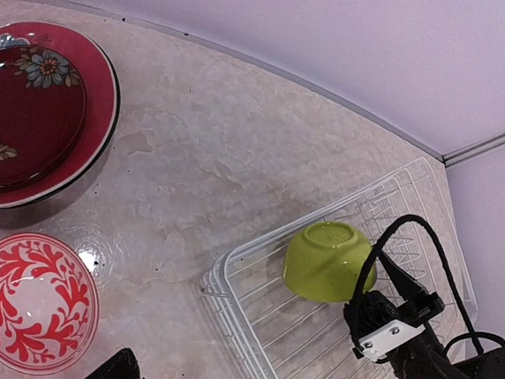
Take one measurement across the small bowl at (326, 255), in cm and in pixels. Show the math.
True size ~ 8.6 cm
Edges: (309, 299), (340, 223)
Size in the image = sqrt((340 - 309)**2 + (299 - 223)**2) = 82 px
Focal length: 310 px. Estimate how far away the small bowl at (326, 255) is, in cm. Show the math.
Distance = focal length * true size / size in the image = 310 * 8.6 / 82 = 32.5 cm
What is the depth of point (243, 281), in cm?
36.0
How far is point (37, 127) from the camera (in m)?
0.23
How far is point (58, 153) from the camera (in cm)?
22.7
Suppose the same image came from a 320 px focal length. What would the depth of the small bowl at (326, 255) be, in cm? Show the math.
Distance = focal length * true size / size in the image = 320 * 8.6 / 82 = 33.6 cm
